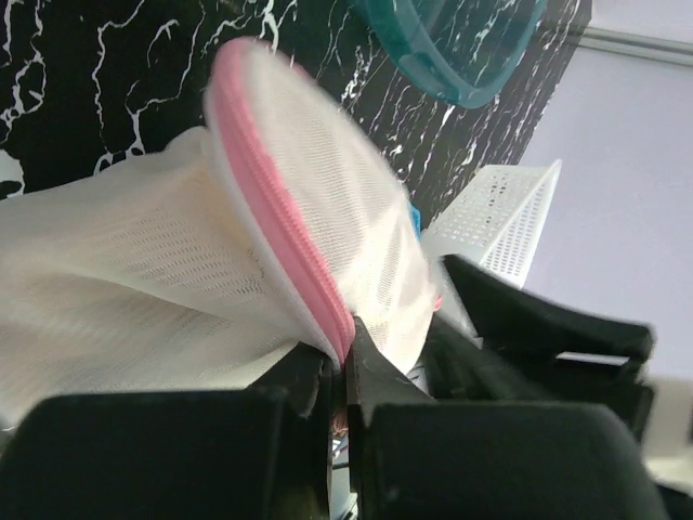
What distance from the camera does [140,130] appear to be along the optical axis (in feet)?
0.746

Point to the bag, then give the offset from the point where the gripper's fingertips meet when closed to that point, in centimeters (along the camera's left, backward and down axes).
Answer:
(140,270), offset (5.8, 2.8, -1.7)

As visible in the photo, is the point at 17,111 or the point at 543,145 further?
the point at 543,145

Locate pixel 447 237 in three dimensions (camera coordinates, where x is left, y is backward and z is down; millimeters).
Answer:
(-133, -563, -35)

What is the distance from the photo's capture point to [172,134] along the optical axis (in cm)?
24.3

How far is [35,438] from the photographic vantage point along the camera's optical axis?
0.032 m

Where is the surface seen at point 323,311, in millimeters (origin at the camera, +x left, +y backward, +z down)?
(6, -105, 12)

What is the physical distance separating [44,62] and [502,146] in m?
0.660

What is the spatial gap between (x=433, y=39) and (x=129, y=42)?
29.5cm

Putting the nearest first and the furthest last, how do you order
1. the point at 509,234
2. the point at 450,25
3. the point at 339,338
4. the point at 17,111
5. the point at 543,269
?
the point at 339,338
the point at 17,111
the point at 450,25
the point at 509,234
the point at 543,269

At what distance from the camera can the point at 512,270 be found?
817mm

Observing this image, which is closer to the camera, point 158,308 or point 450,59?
point 158,308

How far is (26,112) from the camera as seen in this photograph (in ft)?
0.607

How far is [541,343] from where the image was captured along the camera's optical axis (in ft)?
0.843

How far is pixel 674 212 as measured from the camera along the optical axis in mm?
733

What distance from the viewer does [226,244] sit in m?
0.119

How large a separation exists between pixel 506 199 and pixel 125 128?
482 millimetres

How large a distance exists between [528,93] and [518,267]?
1.018ft
